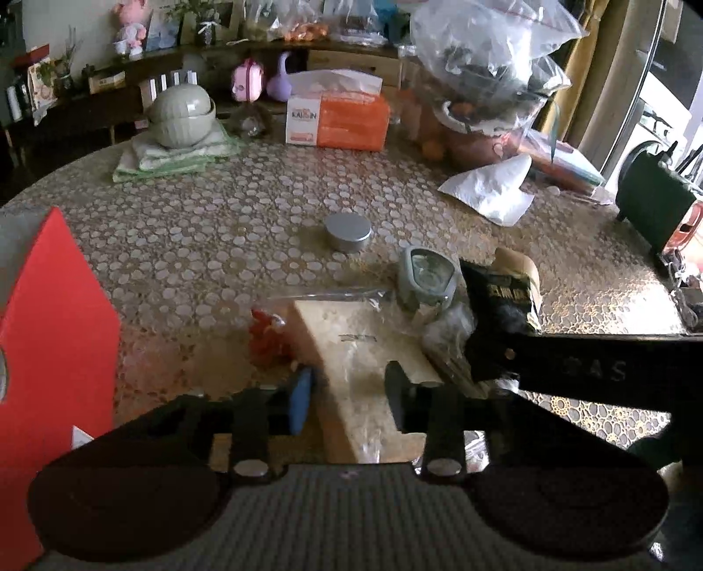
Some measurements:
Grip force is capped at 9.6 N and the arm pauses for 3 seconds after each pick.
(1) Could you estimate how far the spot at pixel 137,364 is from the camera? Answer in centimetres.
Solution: 18.5 cm.
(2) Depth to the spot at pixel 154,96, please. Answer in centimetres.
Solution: 126.6 cm.
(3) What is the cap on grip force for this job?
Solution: 9.6 N
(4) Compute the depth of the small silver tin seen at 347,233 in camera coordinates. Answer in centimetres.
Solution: 27.3 cm.
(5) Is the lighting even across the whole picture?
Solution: No, the table catches some bright glare on the right while the back left corner is quite dark.
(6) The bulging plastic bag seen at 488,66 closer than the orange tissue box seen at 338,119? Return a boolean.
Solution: True
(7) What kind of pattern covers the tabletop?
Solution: A repeating flower pattern
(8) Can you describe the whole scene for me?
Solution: A gripper is positioned over a cluttered round table with a patterned cover. On the table are a packet of sliced bread, a round silver tin, a tissue box, stacked bowls on a cloth and some plastic bags. Behind it is a dark shelf holding ornaments and other household items.
